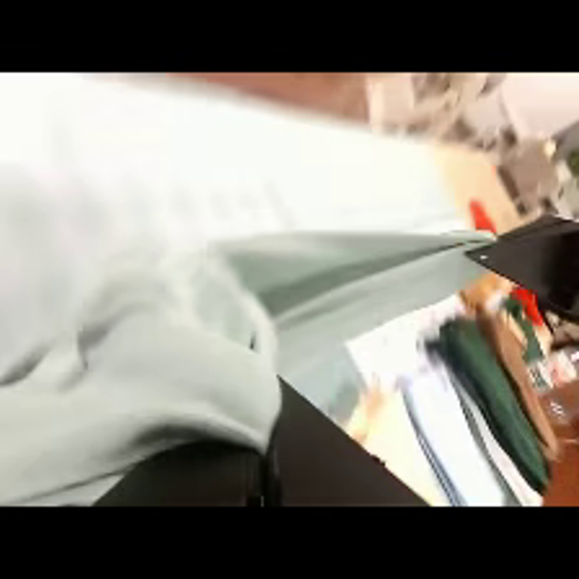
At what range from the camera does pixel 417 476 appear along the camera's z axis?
2.996ft

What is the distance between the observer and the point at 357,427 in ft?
2.808

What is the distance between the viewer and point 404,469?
0.896 meters
